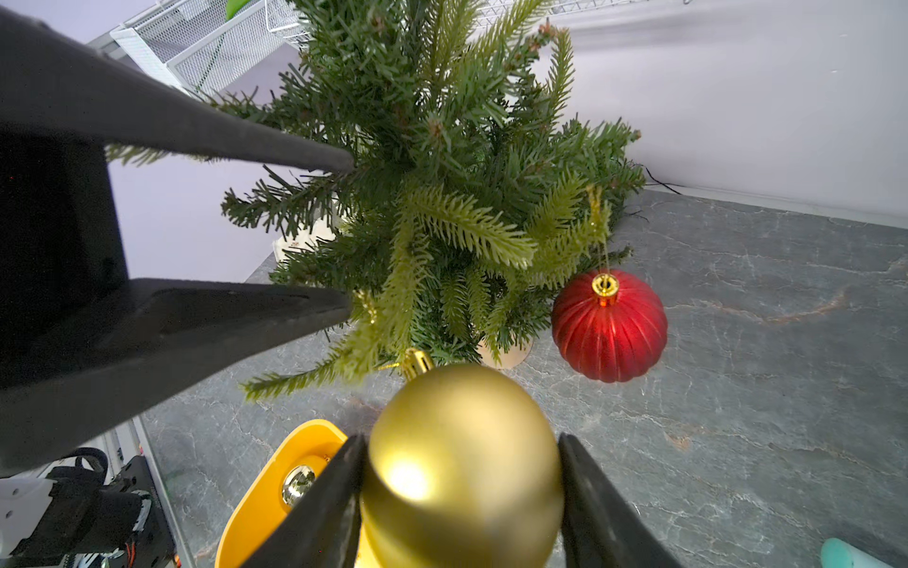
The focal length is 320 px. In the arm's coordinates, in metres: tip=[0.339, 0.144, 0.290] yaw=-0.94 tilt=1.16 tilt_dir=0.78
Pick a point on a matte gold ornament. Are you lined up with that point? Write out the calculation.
Matte gold ornament: at (460, 472)
Where the gripper would land if lowered vertically: (458, 457)
Gap right in the image ~ 0.008 m
Gap up in the image ~ -0.007 m
Image right, in the arm's axes = (cos(yaw), sin(yaw)) = (cos(-0.94), sin(-0.94)) = (0.590, -0.808)
Image up, in the arm's axes = (-sin(yaw), cos(yaw)) = (0.808, 0.590)
Move = gap right * image right + gap up * image up = 0.008 * (0.590, -0.808) + (-0.007) * (0.808, 0.590) = (-0.001, -0.011) m
New position = tip + move = (0.339, 0.144) + (-0.001, -0.011) = (0.338, 0.133) m
Length of the move = sqrt((-0.001)**2 + (-0.011)**2) = 0.011 m
Lined up (within 0.02 m)? 0.011 < 0.02, so yes
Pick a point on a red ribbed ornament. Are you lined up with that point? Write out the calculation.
Red ribbed ornament: at (609, 327)
Where the gripper would land if lowered vertically: (458, 457)
Gap right in the image ~ 0.060 m
Gap up in the image ~ 0.057 m
Image right, in the arm's axes = (cos(yaw), sin(yaw)) = (cos(-0.94), sin(-0.94)) = (0.590, -0.808)
Image up, in the arm's axes = (-sin(yaw), cos(yaw)) = (0.808, 0.590)
Move = gap right * image right + gap up * image up = 0.060 * (0.590, -0.808) + 0.057 * (0.808, 0.590) = (0.081, -0.015) m
New position = tip + move = (0.339, 0.144) + (0.081, -0.015) = (0.420, 0.129) m
Length of the move = sqrt(0.081**2 + (-0.015)**2) = 0.082 m
Lined up (within 0.02 m)? 0.082 >= 0.02, so no
